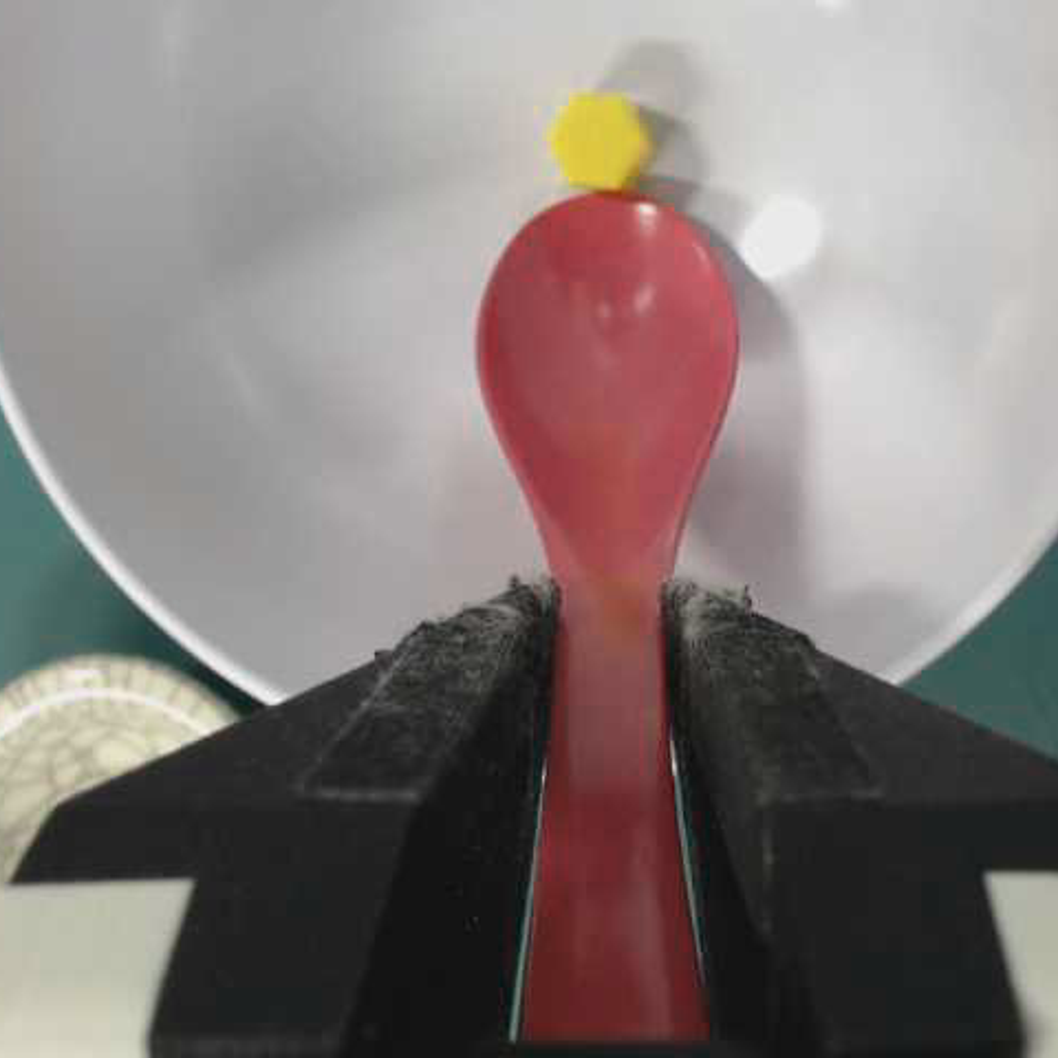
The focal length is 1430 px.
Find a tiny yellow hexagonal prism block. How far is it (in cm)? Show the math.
Position in the image: (594, 137)
Edge pixels: (549, 141), (653, 141)
Size in pixels = 653 − 549 = 104 px
Physical size ≈ 1.5 cm
Distance from the camera = focal length × physical size / size in pixels = 1430 × 1.5 / 104 = 20.6 cm
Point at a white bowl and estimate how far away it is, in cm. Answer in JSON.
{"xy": [199, 331], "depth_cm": 20.2}
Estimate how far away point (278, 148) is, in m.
0.211
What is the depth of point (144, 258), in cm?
19.8
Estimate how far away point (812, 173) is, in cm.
21.2
